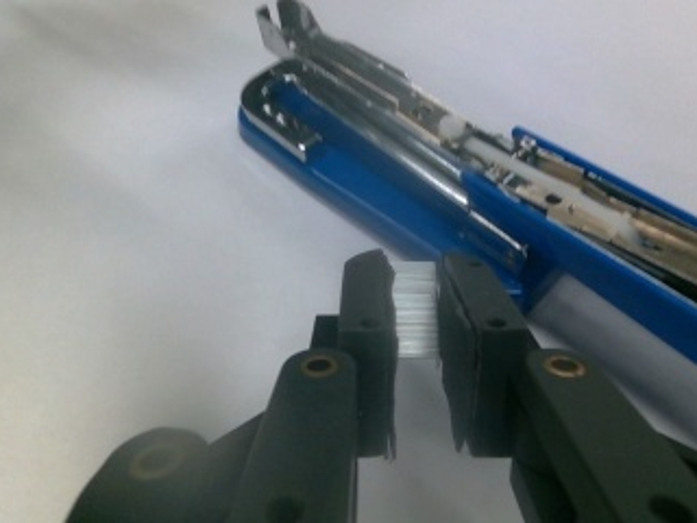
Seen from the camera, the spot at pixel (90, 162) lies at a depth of 19.2 cm.
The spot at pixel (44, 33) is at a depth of 25.2 cm.
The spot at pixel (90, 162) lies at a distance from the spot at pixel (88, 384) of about 9.6 cm.
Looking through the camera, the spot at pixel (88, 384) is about 13.8 cm away.
